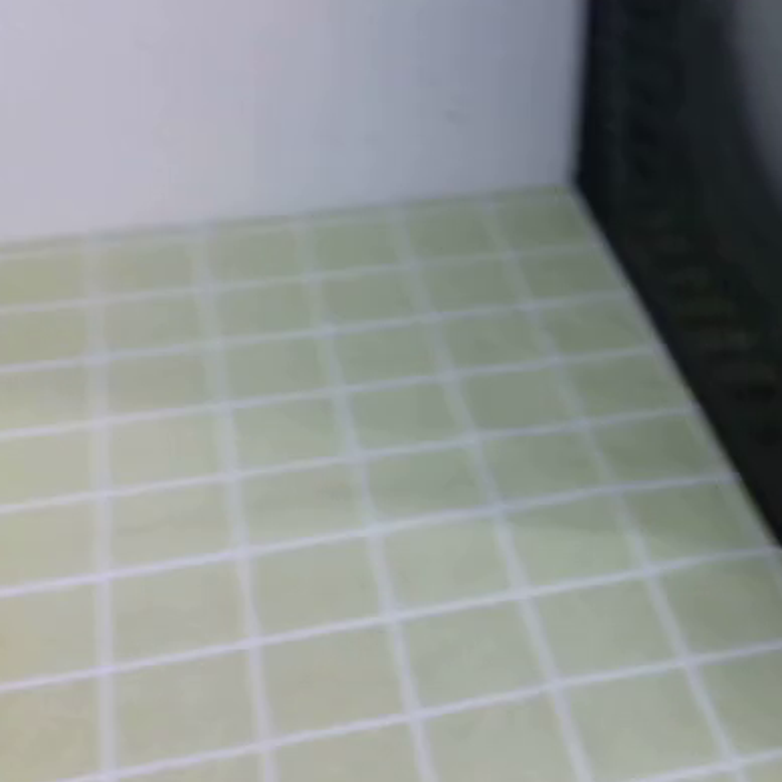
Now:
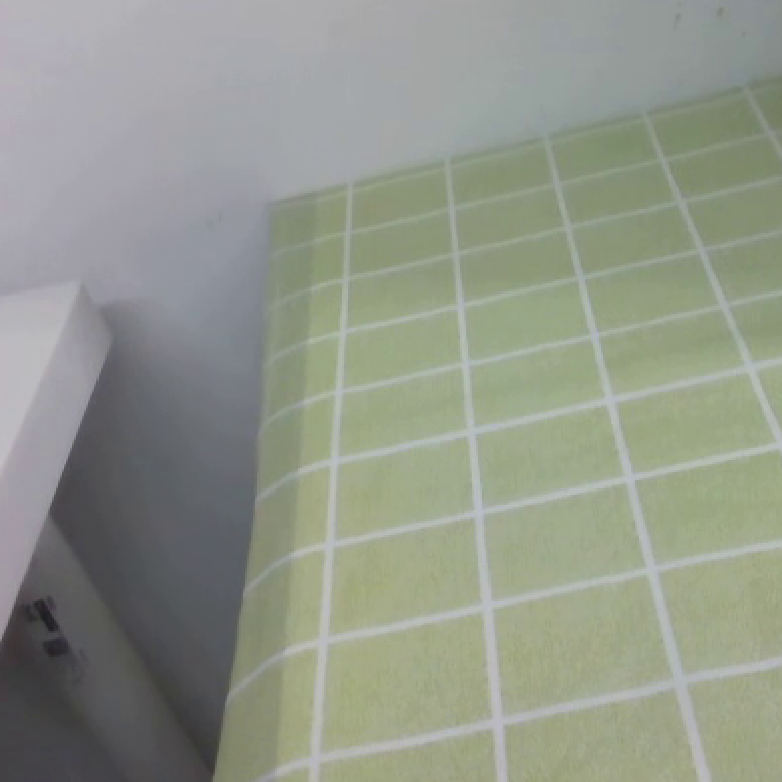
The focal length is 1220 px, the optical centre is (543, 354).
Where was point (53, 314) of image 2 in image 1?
out of view
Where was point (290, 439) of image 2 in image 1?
out of view
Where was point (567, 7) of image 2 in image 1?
[234, 114]
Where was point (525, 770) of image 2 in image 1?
out of view
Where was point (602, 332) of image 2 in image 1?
[240, 473]
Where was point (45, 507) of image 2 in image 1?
out of view
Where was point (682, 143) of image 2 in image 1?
[332, 260]
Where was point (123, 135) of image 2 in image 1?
out of view
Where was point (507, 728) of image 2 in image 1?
out of view
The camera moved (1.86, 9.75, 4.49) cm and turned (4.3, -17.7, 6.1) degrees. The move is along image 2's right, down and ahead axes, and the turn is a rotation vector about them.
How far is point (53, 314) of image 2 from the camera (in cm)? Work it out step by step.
Same point in image 1: out of view, so can't triangulate
Depth ≈ 56.7 cm
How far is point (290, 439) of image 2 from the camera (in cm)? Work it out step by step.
Same point in image 1: out of view, so can't triangulate
Depth ≈ 44.2 cm
